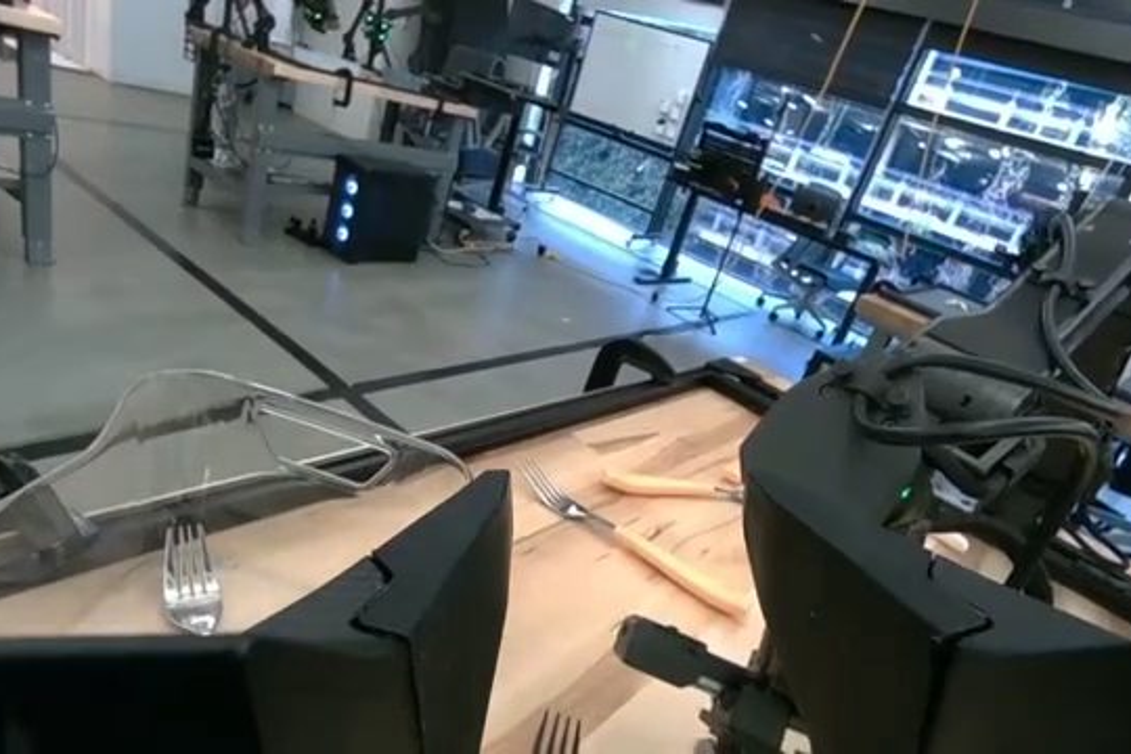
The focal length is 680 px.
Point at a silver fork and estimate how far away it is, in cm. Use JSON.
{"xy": [189, 577], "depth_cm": 33.9}
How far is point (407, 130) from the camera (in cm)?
367.5
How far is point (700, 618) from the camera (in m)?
0.458
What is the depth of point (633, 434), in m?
0.684
